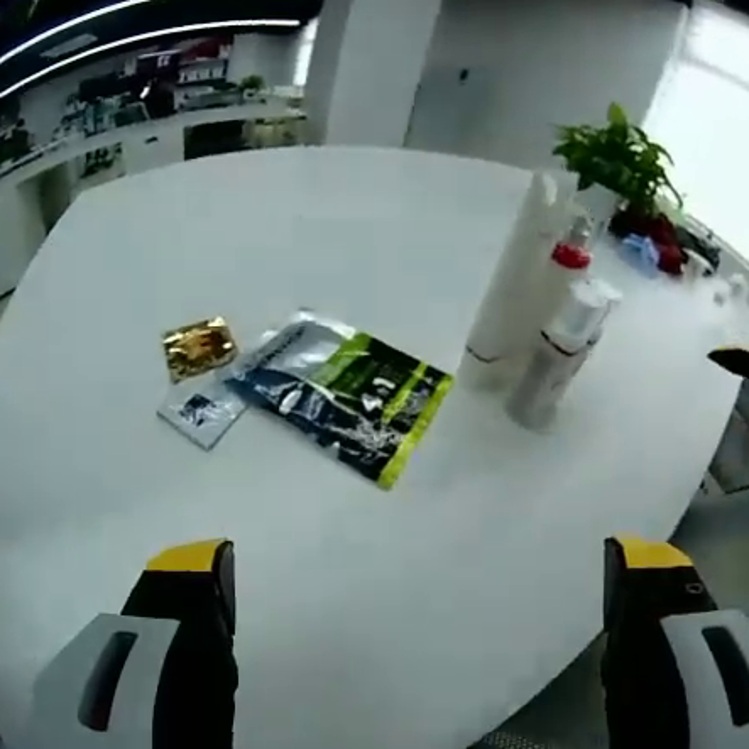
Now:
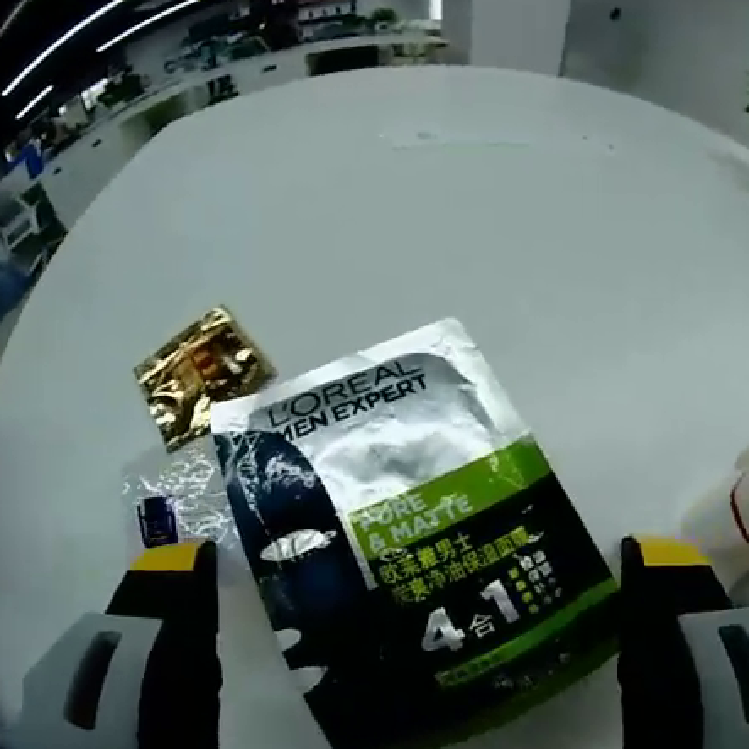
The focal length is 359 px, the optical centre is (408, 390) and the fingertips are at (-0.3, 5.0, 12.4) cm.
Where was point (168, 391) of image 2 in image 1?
[181, 351]
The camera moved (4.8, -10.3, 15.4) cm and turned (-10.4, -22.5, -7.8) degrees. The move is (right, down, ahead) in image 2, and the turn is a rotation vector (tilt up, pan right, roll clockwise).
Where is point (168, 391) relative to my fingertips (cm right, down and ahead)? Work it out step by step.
Match in image 1: (181, 351)
Lens distortion: large, but it has little effect on this depth
Corrected for the turn = (181, 351) rotated by (10.4, 22.5, 7.8) degrees = (351, 274)
Shift in x = 351 - 168 = 183 px
Pixels from centre = 351 - 408 = -57 px
Depth = (focal length × move right - pixels from centre × move ahead) / shift = (359 × 4.8 - (-57) × 15.4) / 183 = (1723.2 - (-877.8)) / 183 = 2601 / 183 = 14.2 cm
Right of the camera ≈ -11.4 cm
Down from the camera ≈ 0.0 cm
Offset = (right, down, depth) - fingertips = (-11.4, 0.0, 14.2) - (-0.3, 5.0, 12.4) = (-11.1, -5.0, 1.8) cm
Between the fingers? no
